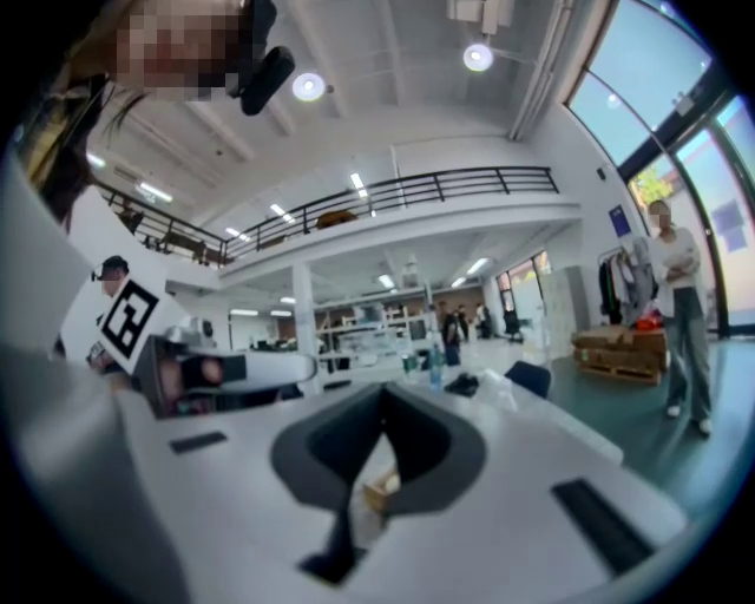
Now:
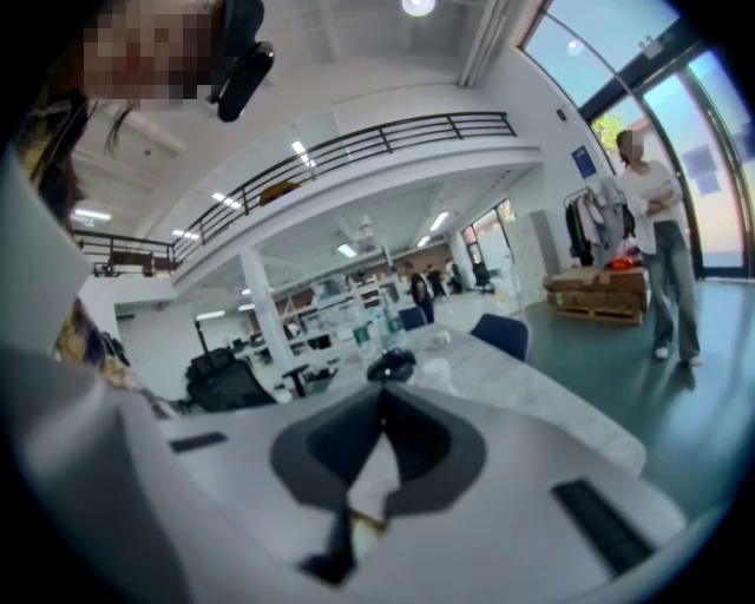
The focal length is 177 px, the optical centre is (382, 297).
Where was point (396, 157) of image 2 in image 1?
[448, 205]
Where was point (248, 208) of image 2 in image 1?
[306, 227]
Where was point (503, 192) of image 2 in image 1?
[541, 244]
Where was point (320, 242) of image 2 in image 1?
[363, 269]
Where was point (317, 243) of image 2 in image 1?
[361, 270]
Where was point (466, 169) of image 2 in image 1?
[510, 222]
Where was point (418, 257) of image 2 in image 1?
[451, 297]
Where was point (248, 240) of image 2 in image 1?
[302, 256]
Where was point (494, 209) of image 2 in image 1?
[531, 259]
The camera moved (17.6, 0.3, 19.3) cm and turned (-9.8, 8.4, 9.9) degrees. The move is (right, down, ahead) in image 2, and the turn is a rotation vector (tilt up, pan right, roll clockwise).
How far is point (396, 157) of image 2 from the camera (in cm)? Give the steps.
Same point in image 1: (448, 205)
Lens distortion: too large to triangulate
Depth ≈ 211.3 cm
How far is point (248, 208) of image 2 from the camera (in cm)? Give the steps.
Same point in image 1: (306, 227)
Lens distortion: too large to triangulate
Depth ≈ 250.7 cm
